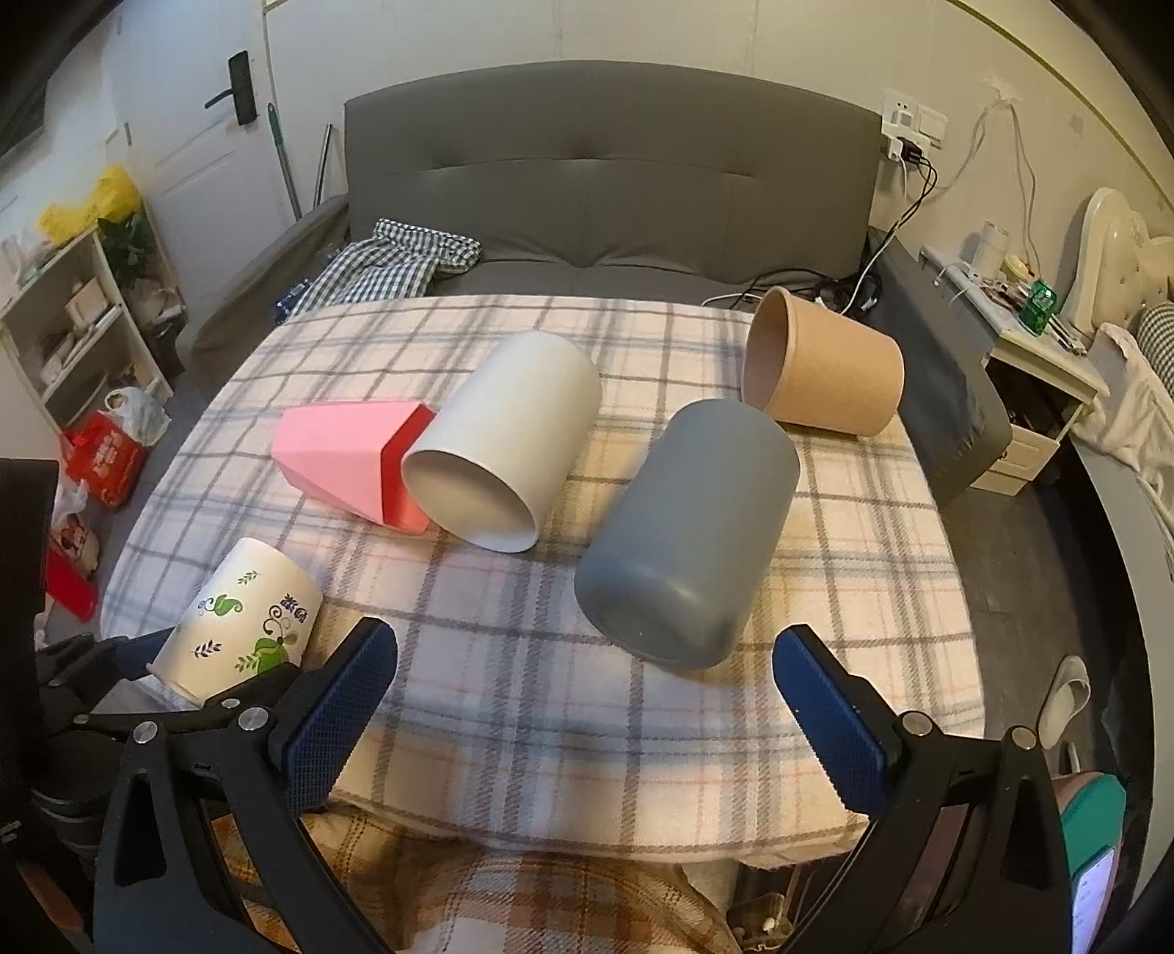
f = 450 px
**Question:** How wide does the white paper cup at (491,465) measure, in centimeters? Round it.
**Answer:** 6 centimeters

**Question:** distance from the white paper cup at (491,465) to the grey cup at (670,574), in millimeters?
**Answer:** 79 millimeters

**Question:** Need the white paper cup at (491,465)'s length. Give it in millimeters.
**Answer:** 115 millimeters

